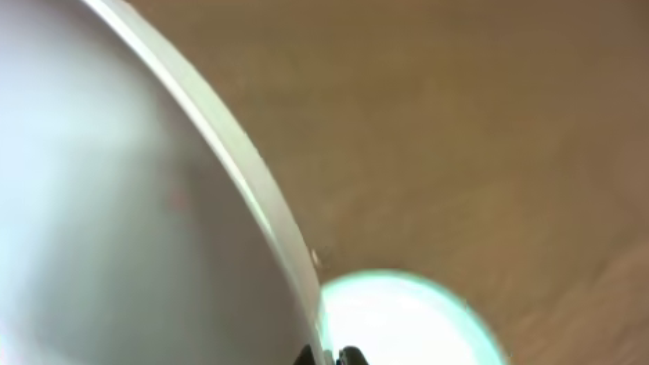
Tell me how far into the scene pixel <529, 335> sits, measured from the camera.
About 31.7 cm.
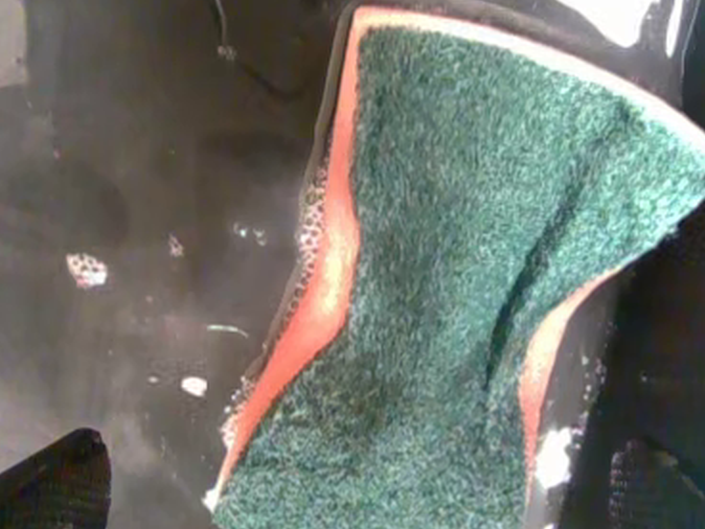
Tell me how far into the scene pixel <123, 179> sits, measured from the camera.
About 11.1 cm.
